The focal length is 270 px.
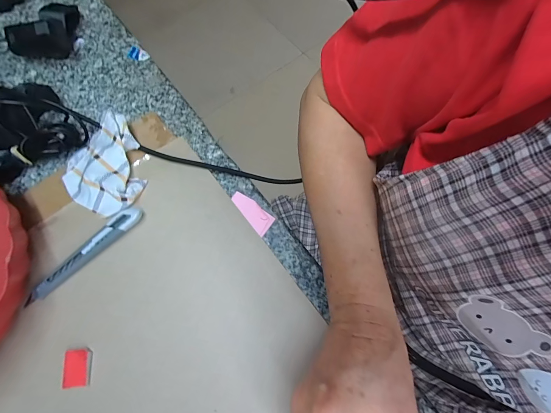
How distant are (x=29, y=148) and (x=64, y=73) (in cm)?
12.6

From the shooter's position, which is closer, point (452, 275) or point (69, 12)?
point (452, 275)

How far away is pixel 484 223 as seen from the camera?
0.159m

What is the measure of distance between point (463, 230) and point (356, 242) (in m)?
0.074

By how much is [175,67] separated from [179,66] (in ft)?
0.088

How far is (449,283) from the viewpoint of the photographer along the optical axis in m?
0.185

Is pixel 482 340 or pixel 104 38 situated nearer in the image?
pixel 482 340

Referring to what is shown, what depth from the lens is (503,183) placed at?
140mm

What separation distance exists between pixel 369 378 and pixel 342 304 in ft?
0.175

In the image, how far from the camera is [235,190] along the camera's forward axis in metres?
0.298

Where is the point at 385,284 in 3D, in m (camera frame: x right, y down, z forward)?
(0.084, 0.060, 0.208)

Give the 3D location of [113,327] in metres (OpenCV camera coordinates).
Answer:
(-0.154, 0.116, 0.260)

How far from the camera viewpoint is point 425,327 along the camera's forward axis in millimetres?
225

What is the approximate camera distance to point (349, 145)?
0.248 m

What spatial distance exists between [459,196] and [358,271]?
0.087 metres

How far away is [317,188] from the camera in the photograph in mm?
248

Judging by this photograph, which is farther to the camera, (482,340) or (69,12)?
(69,12)

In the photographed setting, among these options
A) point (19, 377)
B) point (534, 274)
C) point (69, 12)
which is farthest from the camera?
point (69, 12)

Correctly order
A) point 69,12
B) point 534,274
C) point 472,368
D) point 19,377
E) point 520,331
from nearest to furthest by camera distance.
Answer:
point 534,274
point 520,331
point 472,368
point 19,377
point 69,12

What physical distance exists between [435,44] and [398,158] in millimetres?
137

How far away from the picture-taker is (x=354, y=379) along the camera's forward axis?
167 millimetres

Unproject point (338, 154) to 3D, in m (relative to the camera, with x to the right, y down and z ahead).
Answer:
(0.057, -0.047, 0.246)

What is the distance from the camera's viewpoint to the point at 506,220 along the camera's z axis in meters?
0.150
